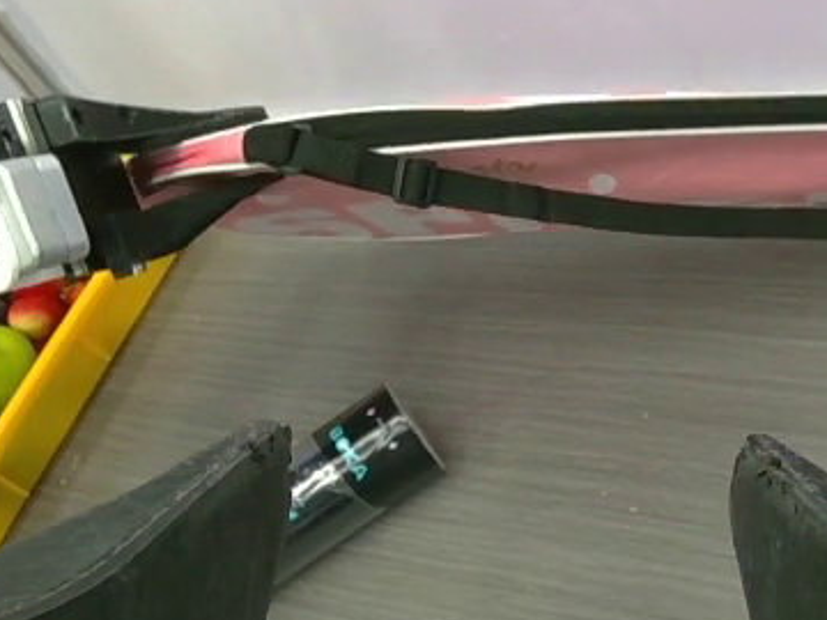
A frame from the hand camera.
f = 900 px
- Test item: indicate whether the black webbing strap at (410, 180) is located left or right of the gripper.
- left
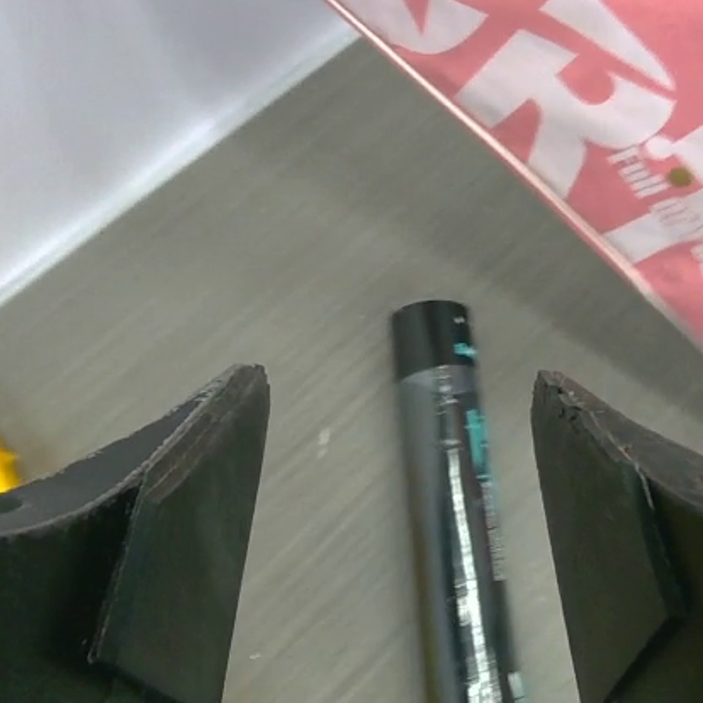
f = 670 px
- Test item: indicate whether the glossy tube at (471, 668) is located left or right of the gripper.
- right
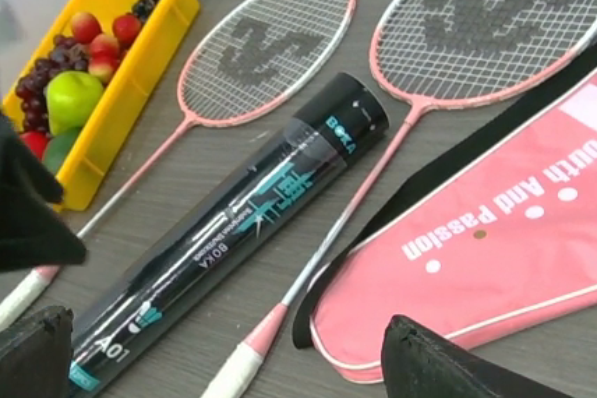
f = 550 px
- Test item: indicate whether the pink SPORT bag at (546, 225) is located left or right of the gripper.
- right
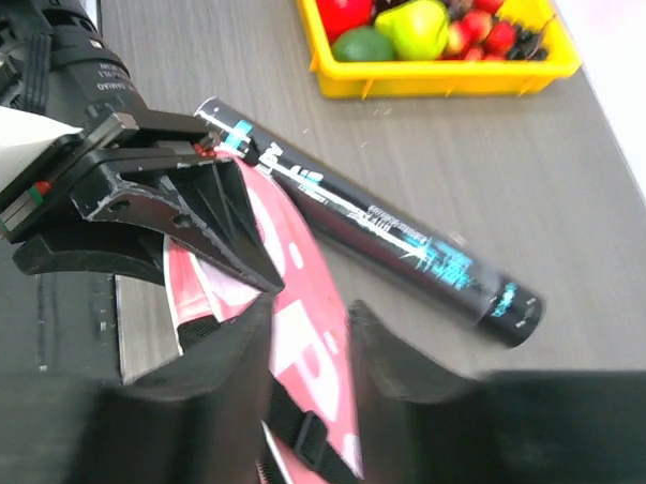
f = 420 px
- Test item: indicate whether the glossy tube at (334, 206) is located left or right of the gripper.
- right
